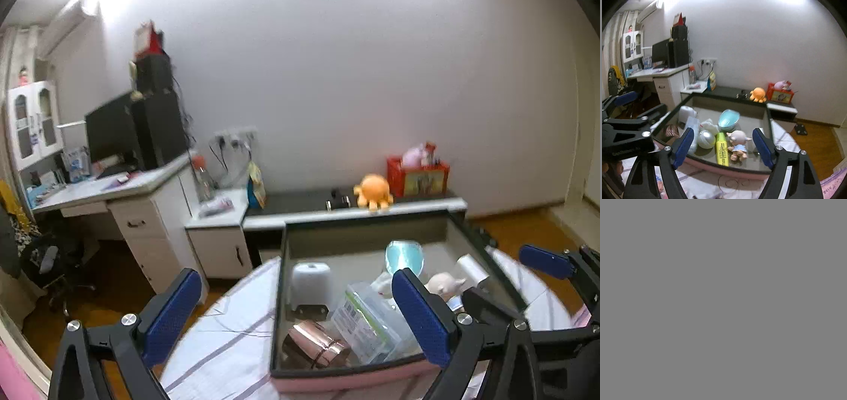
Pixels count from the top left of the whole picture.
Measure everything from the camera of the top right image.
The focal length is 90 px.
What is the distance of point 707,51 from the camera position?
111.6cm

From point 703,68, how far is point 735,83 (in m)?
0.494

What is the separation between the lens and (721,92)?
115.1 centimetres

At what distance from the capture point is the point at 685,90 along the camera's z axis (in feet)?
3.633

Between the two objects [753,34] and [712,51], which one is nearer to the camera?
[753,34]

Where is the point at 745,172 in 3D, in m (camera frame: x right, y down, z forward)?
(0.038, 0.113, 0.124)

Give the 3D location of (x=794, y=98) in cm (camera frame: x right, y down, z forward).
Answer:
(107.7, -10.2, 111.8)

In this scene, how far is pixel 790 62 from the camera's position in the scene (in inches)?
35.25

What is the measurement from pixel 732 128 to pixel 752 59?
3.472 feet

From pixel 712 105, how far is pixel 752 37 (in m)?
1.054

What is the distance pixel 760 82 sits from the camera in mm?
1161

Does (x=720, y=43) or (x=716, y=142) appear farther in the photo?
(x=720, y=43)

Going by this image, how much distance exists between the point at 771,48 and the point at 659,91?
149.2 cm

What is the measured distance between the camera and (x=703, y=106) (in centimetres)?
35.1

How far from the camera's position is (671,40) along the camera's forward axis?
810 millimetres

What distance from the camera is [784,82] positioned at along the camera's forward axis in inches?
38.05

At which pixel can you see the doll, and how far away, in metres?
(738, 145), 0.193 metres

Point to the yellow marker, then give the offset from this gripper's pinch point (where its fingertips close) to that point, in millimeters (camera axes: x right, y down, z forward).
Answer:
[722,149], offset (-2, 64, 68)
